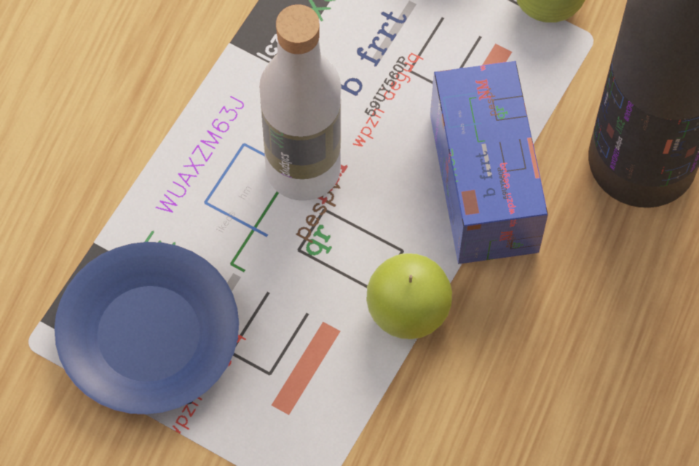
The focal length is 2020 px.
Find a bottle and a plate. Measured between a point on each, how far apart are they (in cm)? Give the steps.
Bottle: pixel (301, 110), depth ≈ 146.7 cm
Plate: pixel (146, 328), depth ≈ 155.4 cm
Difference across the image ≈ 20.2 cm
Depth difference = 155.4 - 146.7 = 8.7 cm
Straight-line distance = sqrt(difference across the image^2 + depth difference^2) = sqrt(20.2^2 + 8.7^2) = 22.0 cm
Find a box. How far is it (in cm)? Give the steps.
Pixel: (488, 162)
Edge pixels: (470, 67), (506, 257)
Size in pixels = sqrt((506 - 470)^2 + (257 - 67)^2) = 193 px
Physical size ≈ 15.0 cm
Depth = focal length * physical size / size in pixels = 2020 * 15.0 / 193 = 157.0 cm
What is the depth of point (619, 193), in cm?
159.2
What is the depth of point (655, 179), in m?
1.553
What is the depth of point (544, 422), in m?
1.531
